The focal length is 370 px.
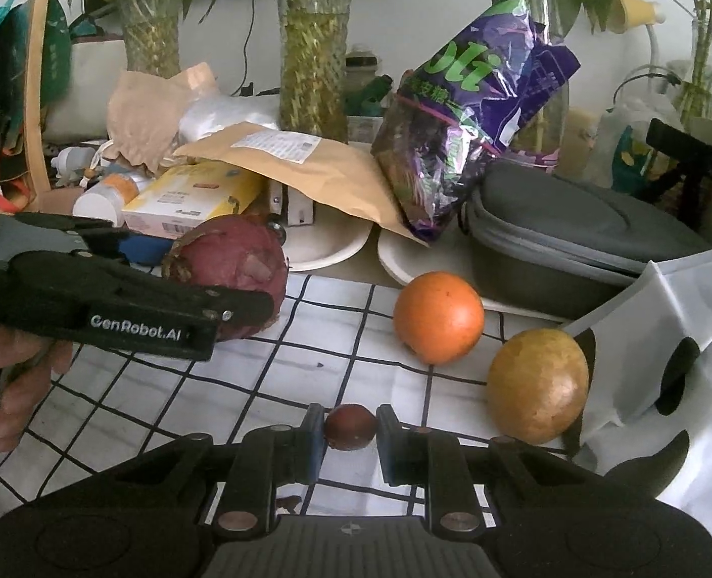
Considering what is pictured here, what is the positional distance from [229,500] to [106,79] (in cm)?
102.5

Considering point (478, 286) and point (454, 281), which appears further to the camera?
point (478, 286)

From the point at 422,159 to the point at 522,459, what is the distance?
0.241 metres

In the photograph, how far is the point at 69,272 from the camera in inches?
4.37

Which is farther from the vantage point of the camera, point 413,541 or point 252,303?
point 252,303

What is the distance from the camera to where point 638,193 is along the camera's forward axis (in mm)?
300

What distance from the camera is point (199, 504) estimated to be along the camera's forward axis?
2.36 inches

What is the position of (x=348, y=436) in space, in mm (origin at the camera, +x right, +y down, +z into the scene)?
(-3, 52, 126)

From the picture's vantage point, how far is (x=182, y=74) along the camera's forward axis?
0.404m

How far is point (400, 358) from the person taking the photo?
0.719 ft

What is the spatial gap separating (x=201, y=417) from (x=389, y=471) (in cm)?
13.0

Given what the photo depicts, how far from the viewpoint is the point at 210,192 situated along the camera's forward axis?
1.032 ft

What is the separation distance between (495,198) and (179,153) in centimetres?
21.8

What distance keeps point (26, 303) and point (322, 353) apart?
163 millimetres

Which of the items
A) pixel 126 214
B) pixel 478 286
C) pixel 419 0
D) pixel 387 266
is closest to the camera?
pixel 478 286

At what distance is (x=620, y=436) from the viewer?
0.465 feet

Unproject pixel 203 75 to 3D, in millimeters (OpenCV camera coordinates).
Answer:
(-204, -297, 429)

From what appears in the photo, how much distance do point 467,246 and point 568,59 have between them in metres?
0.187

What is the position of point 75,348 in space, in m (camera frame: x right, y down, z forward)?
(-0.201, 0.038, 0.215)

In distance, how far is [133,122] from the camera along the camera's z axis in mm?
315

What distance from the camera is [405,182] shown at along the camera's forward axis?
28.2 cm

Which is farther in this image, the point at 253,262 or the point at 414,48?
the point at 414,48

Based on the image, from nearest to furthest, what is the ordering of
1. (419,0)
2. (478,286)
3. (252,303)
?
(252,303), (478,286), (419,0)
